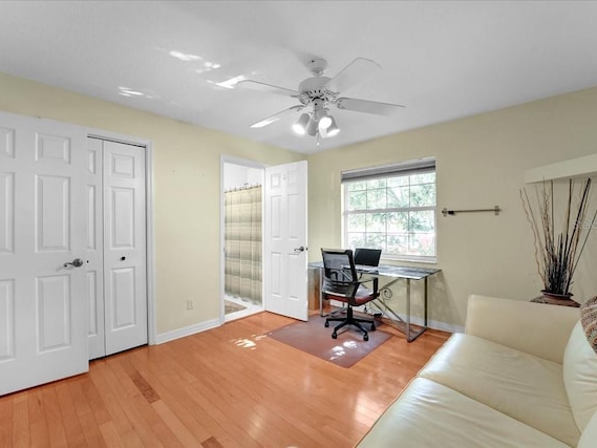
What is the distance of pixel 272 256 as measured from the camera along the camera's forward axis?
3993 millimetres

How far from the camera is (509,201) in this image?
2.91 meters

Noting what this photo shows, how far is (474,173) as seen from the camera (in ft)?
10.2

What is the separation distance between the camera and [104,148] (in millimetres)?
2611

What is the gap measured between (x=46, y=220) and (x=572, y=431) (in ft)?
11.1

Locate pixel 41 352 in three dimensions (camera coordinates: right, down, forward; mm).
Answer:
(-2021, 1004, 2090)

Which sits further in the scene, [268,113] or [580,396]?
[268,113]

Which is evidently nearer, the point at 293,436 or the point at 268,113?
the point at 293,436

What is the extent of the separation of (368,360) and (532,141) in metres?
2.66

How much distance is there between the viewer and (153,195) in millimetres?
2883

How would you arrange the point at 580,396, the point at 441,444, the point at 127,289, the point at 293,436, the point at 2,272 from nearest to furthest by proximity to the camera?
the point at 441,444 → the point at 580,396 → the point at 293,436 → the point at 2,272 → the point at 127,289

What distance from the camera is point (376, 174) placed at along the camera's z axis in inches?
154

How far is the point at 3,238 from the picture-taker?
198cm

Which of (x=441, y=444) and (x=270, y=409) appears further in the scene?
(x=270, y=409)

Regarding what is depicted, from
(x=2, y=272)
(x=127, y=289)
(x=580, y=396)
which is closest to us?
(x=580, y=396)

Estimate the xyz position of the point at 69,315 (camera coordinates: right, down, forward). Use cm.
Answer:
(-190, 76, 222)

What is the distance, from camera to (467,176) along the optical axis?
315 centimetres

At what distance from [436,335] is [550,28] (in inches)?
112

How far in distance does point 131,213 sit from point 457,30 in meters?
3.10

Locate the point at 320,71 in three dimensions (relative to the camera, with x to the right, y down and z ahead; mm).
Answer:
(165, -1161, 2098)

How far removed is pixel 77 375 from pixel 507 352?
10.5 feet

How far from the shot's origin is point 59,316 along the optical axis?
217 centimetres

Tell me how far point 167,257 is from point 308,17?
2592mm
